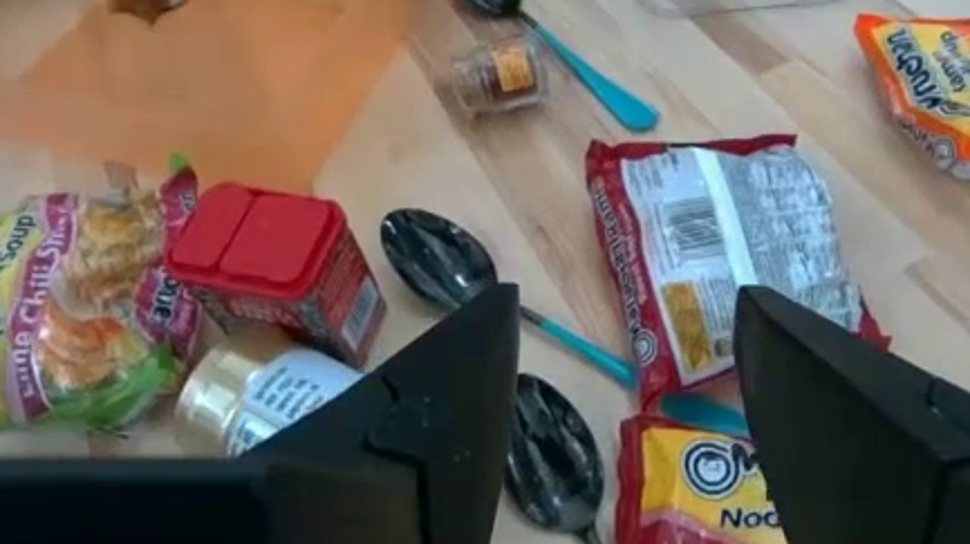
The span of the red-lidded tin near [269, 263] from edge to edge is 5.3 centimetres.
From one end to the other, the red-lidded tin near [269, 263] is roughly 8.8 centimetres.
